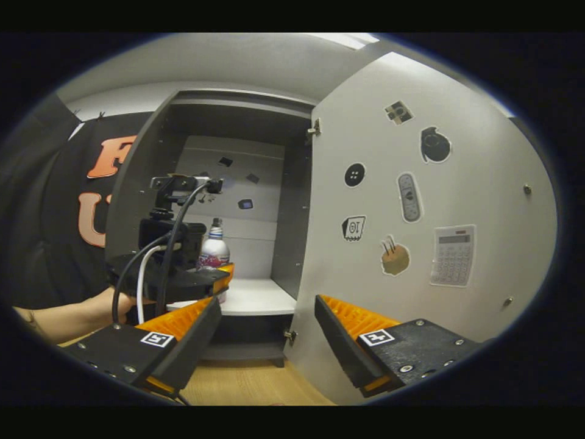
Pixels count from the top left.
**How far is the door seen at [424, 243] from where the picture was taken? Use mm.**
153 millimeters

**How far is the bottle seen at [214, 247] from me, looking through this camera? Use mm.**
373 millimeters

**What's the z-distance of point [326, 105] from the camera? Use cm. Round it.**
36 centimeters

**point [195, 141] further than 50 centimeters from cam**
yes

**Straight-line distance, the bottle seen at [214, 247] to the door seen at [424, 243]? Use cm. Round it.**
36 centimeters

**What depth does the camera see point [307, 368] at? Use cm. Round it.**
29 centimeters

